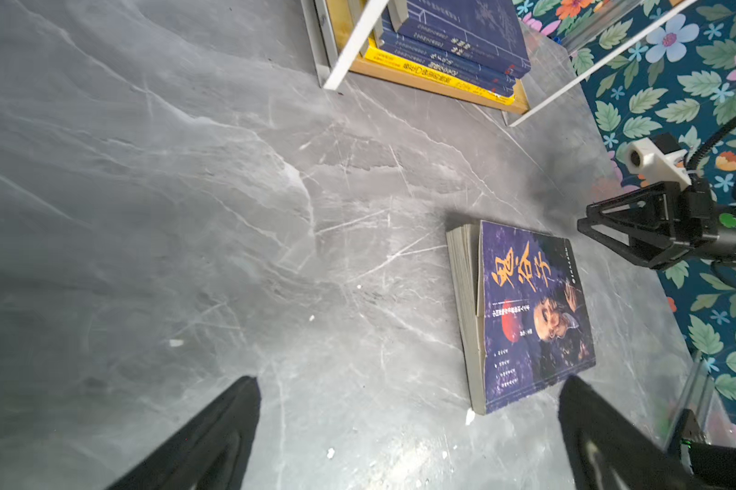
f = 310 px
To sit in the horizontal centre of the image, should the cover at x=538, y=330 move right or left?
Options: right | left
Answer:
left
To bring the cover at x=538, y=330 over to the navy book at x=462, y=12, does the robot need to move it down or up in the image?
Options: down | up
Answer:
up
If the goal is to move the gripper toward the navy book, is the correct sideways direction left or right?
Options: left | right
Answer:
right
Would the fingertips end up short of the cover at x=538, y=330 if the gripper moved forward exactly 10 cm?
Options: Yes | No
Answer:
Yes
